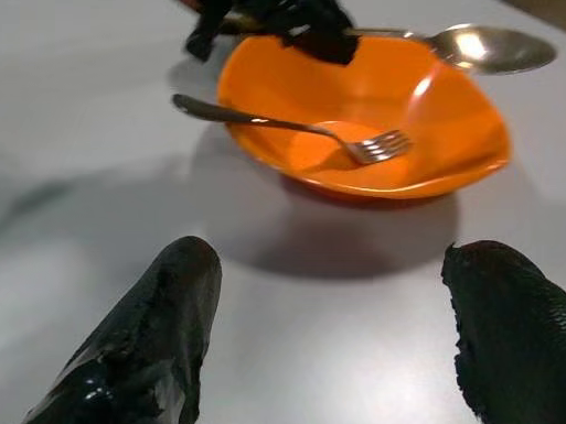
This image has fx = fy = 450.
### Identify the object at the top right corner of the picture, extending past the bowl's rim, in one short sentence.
It is a metal spoon.

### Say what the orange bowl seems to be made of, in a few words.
Shiny plastic, by the look of it.

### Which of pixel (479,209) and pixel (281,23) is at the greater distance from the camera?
Pixel (479,209)

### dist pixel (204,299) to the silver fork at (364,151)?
24.9 centimetres

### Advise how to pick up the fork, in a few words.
Grip it by the handle.

